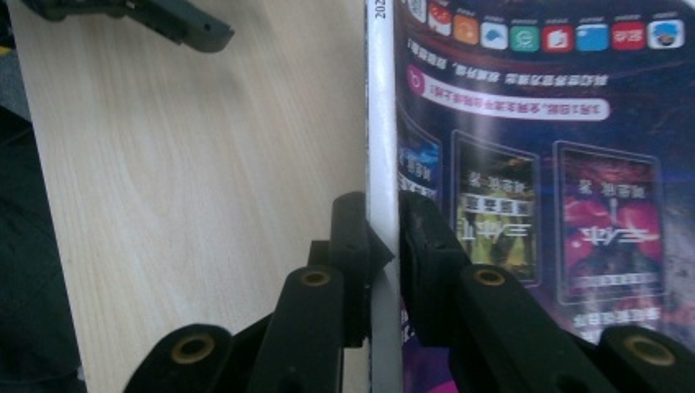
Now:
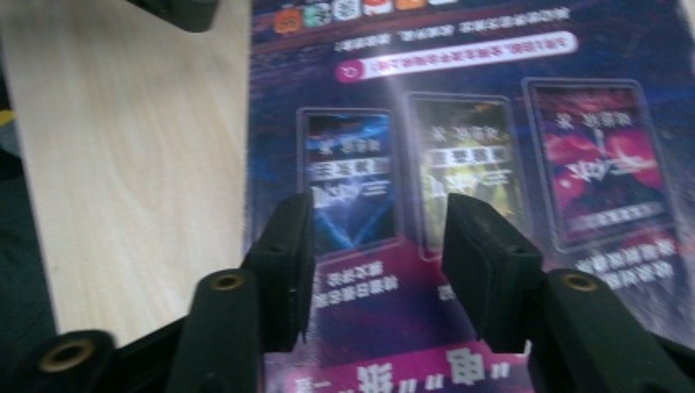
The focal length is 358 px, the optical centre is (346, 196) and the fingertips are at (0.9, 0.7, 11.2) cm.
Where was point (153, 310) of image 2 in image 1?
[160, 310]
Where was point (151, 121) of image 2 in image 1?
[164, 128]
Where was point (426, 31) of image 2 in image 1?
[477, 72]
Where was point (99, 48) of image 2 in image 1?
[113, 49]
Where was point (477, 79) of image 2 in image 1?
[514, 132]
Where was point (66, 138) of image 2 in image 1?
[79, 134]
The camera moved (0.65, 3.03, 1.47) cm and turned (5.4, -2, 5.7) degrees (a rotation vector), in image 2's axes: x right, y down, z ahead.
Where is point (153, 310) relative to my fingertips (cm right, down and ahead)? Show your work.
Match in image 1: (160, 310)
Lens distortion: small
Without the rotation = (160, 310) rotated by (-5.4, 2, -5.7) degrees = (183, 364)
Shift in y = 364 − 310 = 54 px
Pixels from centre = 364 − 196 = 168 px
Depth = (focal length × move down − pixels from centre × move ahead) / shift = (358 × 3.03 − 168 × 1.47) / 54 = (1084.74 − 246.96) / 54 = 837.78 / 54 = 15.5 cm
Right of the camera = (x − centre x) × depth / focal length = (153 − 346) × 15.5 / 358 = -8.4 cm
Down from the camera = (y − centre y) × depth / focal length = (310 − 196) × 15.5 / 358 = 4.9 cm
Offset = (right, down, depth) − fingertips = (-8.4, 4.9, 15.5) − (0.9, 0.7, 11.2) = (-9.3, 4.2, 4.3) cm
Would closing now pinch that exact spot? no
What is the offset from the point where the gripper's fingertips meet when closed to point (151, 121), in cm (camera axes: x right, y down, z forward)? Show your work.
Match in image 1: (164, 128)
Lens distortion: small
Without the rotation = (164, 128) rotated by (-5.4, 2, -5.7) degrees = (177, 180)
Shift in y = 180 − 121 = 59 px
Pixels from centre = 180 − 196 = -16 px
Depth = (focal length × move down − pixels from centre × move ahead) / shift = (358 × 3.03 − (-16) × 1.47) / 59 = (1084.74 − (-23.52)) / 59 = 1108.26 / 59 = 18.8 cm
Right of the camera = (x − centre x) × depth / focal length = (151 − 346) × 18.8 / 358 = -10.2 cm
Down from the camera = (y − centre y) × depth / focal length = (121 − 196) × 18.8 / 358 = -3.9 cm
Offset = (right, down, depth) − fingertips = (-10.2, -3.9, 18.8) − (0.9, 0.7, 11.2) = (-11.1, -4.6, 7.6) cm
Would closing now pinch that exact spot? no
